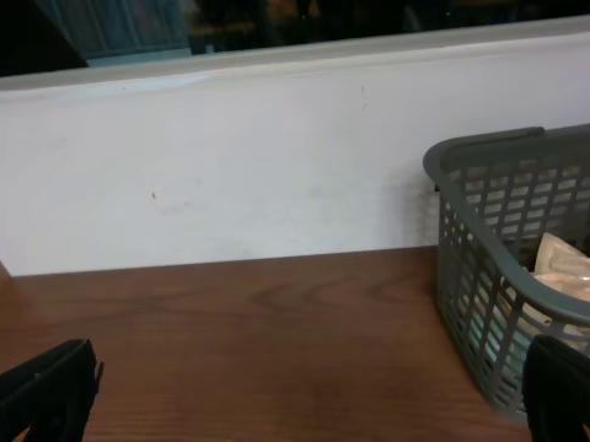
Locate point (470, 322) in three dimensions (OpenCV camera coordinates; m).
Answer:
(0.219, 0.127, 0.503)

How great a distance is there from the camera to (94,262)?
777 millimetres

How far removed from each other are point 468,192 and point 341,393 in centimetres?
33.1

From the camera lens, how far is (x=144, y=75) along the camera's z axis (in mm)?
571

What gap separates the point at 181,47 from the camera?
1.927 ft

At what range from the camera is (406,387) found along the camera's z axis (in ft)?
1.82

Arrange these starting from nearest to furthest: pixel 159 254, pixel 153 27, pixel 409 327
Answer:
pixel 153 27 < pixel 409 327 < pixel 159 254

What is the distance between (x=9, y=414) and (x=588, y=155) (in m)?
0.67

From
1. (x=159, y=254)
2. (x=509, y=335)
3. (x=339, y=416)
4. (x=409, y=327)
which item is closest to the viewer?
(x=509, y=335)

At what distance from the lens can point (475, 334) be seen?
1.638 feet

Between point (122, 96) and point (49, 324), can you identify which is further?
point (49, 324)

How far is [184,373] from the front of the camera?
0.60 m

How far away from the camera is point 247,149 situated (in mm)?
634

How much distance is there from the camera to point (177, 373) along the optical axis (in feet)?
1.96

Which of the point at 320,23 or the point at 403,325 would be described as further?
the point at 403,325

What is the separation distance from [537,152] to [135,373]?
658mm

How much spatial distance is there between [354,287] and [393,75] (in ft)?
1.16

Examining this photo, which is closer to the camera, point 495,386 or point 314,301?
point 495,386

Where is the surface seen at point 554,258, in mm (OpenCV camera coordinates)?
(385, 56, 597)

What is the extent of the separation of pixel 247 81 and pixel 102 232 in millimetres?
399

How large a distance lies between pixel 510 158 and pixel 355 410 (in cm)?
39.6

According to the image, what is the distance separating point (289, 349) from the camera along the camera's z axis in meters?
0.62

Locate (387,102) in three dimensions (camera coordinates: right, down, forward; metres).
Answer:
(0.136, -0.175, 0.592)
